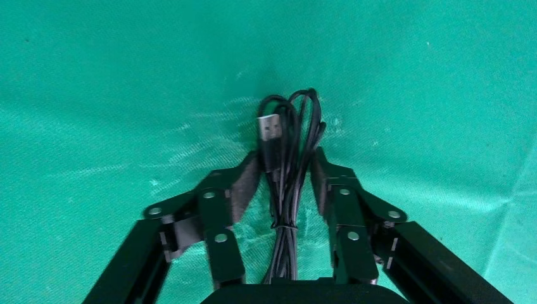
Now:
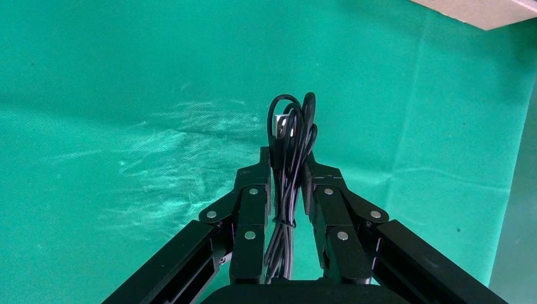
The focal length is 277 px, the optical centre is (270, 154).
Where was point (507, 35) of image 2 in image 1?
out of view
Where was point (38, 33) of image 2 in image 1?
out of view
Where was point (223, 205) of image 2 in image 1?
on the gripper
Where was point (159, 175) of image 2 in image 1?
hidden
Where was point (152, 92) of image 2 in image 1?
[196, 84]
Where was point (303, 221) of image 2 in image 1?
hidden
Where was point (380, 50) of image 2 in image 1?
[519, 23]
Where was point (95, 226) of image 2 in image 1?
hidden
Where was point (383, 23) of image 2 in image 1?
out of view
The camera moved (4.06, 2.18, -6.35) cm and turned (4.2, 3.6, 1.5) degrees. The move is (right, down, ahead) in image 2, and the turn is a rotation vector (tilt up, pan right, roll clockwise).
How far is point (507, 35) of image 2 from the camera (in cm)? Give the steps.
In image 1: out of view, so can't triangulate
Depth: about 27.5 cm
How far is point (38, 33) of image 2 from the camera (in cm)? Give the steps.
In image 1: out of view, so can't triangulate
Depth: about 19.1 cm
